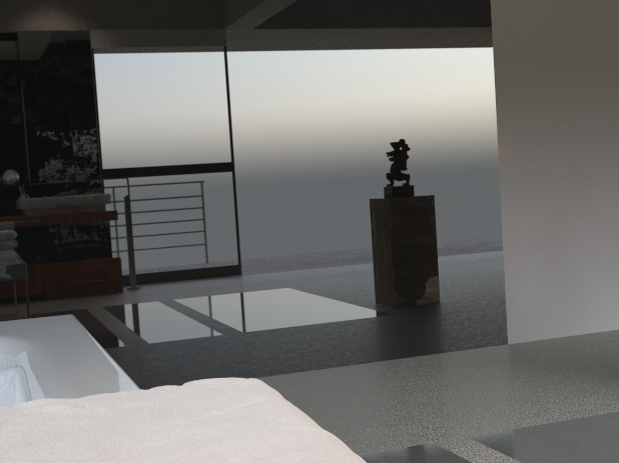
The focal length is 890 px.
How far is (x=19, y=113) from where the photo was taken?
11.2ft

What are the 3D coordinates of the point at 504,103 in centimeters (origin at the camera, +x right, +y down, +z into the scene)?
(91, -60, 420)

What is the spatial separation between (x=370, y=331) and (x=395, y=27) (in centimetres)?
136

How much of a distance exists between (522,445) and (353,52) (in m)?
1.95

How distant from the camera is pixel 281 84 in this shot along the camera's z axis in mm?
3807

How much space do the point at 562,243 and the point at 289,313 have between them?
1.42 m

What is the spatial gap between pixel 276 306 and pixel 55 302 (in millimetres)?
933

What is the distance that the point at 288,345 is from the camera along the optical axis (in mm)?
3848

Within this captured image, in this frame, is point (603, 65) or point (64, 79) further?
point (603, 65)

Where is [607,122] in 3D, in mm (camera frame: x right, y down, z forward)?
(1448, -531, 4410)

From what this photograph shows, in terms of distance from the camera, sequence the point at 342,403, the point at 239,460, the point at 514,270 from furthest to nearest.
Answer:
1. the point at 514,270
2. the point at 342,403
3. the point at 239,460

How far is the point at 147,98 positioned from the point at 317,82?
29.4 inches

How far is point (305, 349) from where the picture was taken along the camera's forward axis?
3.88m

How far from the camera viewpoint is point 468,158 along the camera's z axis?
13.6ft

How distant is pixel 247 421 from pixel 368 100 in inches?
133

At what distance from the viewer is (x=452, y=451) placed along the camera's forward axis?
2.64m

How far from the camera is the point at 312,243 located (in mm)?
3875

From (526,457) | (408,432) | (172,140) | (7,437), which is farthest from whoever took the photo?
(172,140)

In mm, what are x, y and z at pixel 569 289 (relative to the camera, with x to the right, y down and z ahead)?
(1253, 281, 4358)

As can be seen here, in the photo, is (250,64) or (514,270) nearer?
(250,64)

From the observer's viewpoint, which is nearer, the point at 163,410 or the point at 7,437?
the point at 7,437

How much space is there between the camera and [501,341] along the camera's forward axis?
13.9ft

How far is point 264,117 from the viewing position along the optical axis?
3.78 m
